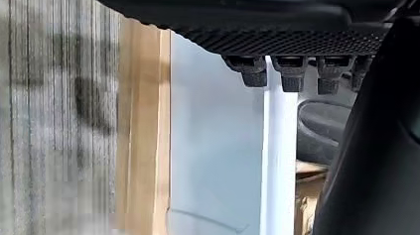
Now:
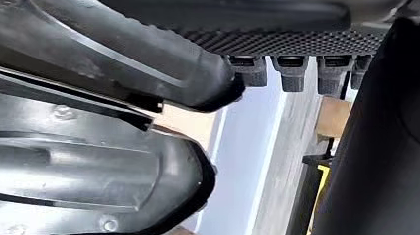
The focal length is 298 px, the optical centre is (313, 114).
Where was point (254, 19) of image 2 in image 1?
on the gripper
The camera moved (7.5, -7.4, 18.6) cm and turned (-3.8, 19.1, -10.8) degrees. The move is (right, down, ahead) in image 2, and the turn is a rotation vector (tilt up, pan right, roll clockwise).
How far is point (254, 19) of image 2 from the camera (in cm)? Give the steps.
Match in image 1: it moves with the camera, so can't triangulate
Depth by eye ≈ 6.2 cm
